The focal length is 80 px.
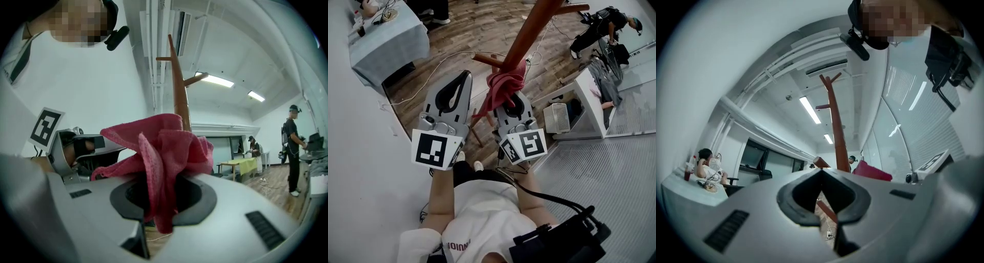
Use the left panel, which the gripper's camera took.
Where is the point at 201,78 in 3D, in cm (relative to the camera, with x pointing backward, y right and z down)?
(-19.6, 11.5, -15.9)

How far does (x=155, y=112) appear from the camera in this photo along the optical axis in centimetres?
274.2

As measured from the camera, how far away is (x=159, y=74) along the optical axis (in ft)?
5.365

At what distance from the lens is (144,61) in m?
1.527

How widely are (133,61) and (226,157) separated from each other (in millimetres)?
4616

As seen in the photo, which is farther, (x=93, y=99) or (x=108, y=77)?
(x=108, y=77)

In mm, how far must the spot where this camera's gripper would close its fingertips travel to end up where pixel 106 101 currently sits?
818

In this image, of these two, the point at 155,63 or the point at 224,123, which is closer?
the point at 155,63

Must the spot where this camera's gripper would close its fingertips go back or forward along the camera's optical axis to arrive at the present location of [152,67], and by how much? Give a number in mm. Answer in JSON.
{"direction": "forward", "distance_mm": 1241}

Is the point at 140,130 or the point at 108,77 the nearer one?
the point at 140,130

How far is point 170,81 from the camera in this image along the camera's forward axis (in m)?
2.316

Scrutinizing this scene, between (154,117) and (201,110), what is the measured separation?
334.0 centimetres

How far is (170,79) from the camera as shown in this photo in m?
2.234

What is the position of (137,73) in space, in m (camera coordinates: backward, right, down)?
(-1.413, -0.559, -1.245)

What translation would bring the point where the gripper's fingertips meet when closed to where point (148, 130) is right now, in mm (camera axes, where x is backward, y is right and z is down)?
(11, -11, -54)

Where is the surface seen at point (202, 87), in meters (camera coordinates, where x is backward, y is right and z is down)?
(-2.457, 1.441, -1.580)

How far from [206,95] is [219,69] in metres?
1.153

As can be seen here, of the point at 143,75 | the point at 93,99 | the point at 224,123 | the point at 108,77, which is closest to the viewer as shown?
the point at 93,99

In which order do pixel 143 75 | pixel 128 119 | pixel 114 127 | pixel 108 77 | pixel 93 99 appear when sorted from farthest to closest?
pixel 143 75 > pixel 128 119 > pixel 108 77 > pixel 93 99 > pixel 114 127

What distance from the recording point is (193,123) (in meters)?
2.299

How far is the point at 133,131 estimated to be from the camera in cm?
9.3

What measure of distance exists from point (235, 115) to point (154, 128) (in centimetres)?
463.4

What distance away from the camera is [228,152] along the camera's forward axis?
2.979 meters

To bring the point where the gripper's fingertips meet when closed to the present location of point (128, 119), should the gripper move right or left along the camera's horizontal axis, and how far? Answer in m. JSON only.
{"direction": "left", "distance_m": 0.568}

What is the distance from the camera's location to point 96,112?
0.511m

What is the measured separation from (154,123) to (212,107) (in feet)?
12.498

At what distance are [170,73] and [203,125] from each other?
1.932m
